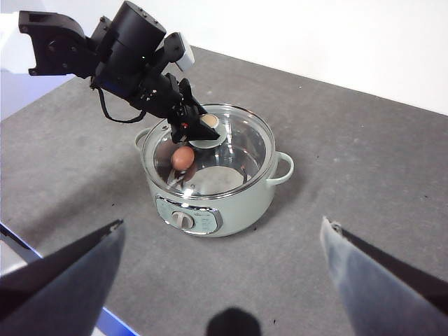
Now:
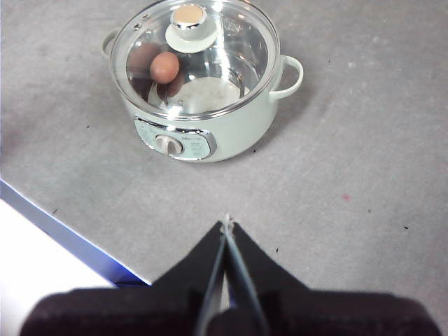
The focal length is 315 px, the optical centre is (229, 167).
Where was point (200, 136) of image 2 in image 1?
[209, 212]
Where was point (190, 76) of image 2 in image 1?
[203, 165]
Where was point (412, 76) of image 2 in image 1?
[388, 170]
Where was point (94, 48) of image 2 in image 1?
[125, 141]
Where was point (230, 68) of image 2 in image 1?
[236, 160]
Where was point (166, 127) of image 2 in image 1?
[181, 204]
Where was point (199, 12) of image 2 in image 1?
[213, 118]
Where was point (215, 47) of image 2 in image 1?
[224, 144]
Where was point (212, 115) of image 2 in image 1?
[220, 196]
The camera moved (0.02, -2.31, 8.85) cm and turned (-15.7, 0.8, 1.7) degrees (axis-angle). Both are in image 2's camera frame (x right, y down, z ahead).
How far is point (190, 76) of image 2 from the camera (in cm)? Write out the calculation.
In image 1: (203, 165)
Lens distortion: small
With the camera's turn undone = (203, 165) rotated by (15.7, -0.8, -1.7) degrees = (196, 77)
Parallax in x = 196 - 190 = 6 px, too small to triangulate
Estimated depth ≈ 54.8 cm
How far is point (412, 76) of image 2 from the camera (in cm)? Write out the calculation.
In image 1: (388, 170)
Lens distortion: small
With the camera's turn undone = (388, 170) rotated by (15.7, -0.8, -1.7) degrees = (387, 77)
Parallax in x = 387 - 412 = -25 px
Pixels from centre = 387 - 229 = 158 px
Depth = (focal length · move right - pixels from centre · move ahead) / parallax = (315 · 0.02 - 158 · 8.85) / (-25) = (6.3 - 1398.3) / (-25) = -1392 / (-25) = 55.7 cm
